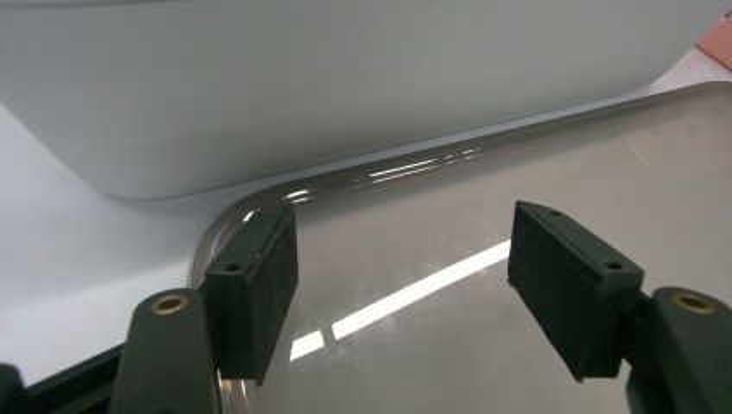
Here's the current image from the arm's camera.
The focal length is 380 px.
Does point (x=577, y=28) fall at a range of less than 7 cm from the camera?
No
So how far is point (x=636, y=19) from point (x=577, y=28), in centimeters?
3 cm
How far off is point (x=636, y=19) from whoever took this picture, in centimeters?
14 cm
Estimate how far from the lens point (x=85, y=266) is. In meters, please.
0.12 m
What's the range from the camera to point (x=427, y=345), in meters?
0.12 m
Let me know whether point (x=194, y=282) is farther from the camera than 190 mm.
No
